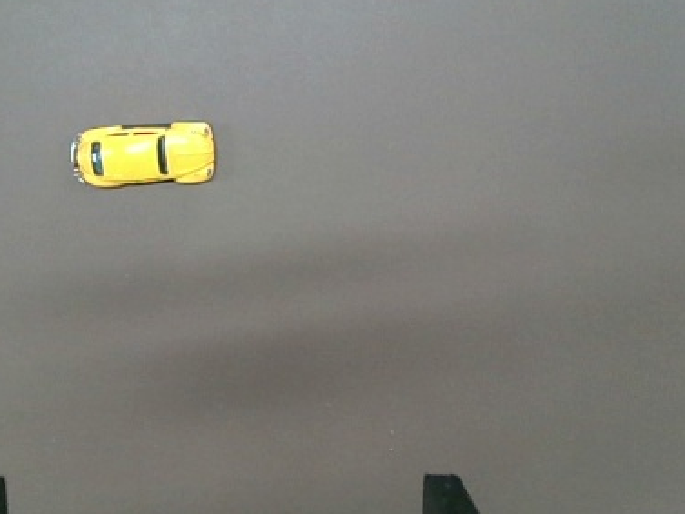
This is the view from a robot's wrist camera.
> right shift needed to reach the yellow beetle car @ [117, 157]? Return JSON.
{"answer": false}
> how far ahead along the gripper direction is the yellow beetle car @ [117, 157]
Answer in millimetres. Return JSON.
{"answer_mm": 380}
